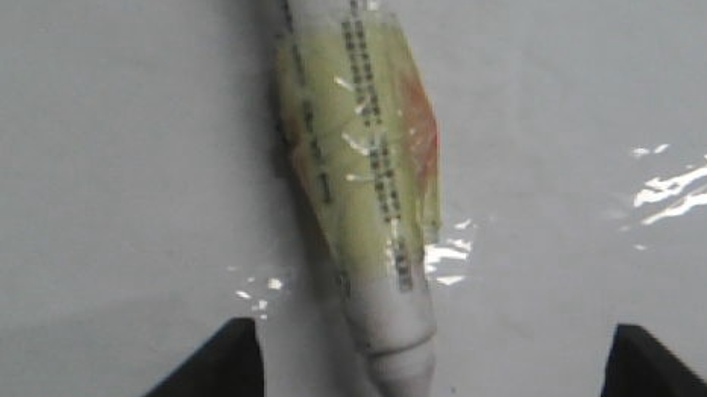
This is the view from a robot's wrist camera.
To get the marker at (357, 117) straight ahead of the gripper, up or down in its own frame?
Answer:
up
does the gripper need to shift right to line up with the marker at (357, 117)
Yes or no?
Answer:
no
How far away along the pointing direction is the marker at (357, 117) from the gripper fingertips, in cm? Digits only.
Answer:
3.0
